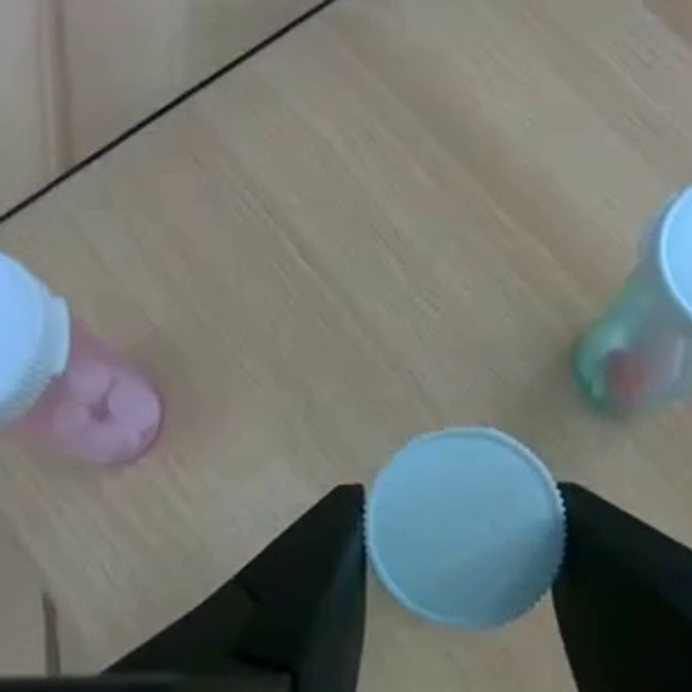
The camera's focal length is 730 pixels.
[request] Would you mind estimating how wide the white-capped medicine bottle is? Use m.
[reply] About 0.025 meters
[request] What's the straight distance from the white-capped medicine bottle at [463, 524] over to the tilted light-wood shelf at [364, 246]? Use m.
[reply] About 0.092 meters
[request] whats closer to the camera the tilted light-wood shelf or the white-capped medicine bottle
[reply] The white-capped medicine bottle
